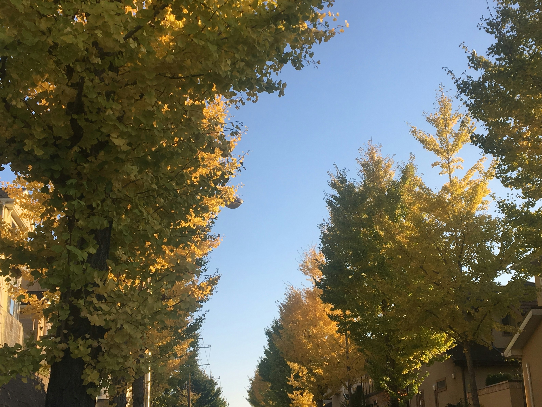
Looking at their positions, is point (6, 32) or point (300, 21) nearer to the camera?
point (6, 32)

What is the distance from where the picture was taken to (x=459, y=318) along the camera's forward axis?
15755 millimetres

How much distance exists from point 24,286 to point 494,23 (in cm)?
2376

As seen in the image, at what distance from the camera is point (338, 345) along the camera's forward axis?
26289 mm

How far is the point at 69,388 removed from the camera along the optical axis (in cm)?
596

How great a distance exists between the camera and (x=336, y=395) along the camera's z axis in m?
36.7

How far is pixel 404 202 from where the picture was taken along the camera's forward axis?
2155cm

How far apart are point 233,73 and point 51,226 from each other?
2839 millimetres

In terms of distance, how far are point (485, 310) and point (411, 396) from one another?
22.3ft

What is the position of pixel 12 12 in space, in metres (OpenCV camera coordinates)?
(-2.45, -1.81, 5.39)

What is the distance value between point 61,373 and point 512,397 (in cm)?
1777

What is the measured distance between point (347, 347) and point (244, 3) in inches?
854

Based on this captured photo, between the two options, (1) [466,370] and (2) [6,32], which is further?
(1) [466,370]

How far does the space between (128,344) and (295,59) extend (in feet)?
12.4

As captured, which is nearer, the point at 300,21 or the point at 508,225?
the point at 300,21

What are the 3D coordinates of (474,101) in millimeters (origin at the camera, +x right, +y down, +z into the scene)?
(4366, -2179, 11757)

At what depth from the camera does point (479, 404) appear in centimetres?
1497

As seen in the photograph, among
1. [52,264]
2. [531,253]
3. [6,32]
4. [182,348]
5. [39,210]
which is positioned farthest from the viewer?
[182,348]

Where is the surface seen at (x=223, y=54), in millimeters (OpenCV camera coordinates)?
(-500, -1588, 5952)

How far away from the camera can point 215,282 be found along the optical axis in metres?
14.8

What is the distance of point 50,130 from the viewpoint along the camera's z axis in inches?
248

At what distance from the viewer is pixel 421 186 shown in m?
17.8

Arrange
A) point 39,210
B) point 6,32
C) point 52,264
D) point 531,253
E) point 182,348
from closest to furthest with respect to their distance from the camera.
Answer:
point 6,32
point 52,264
point 39,210
point 531,253
point 182,348
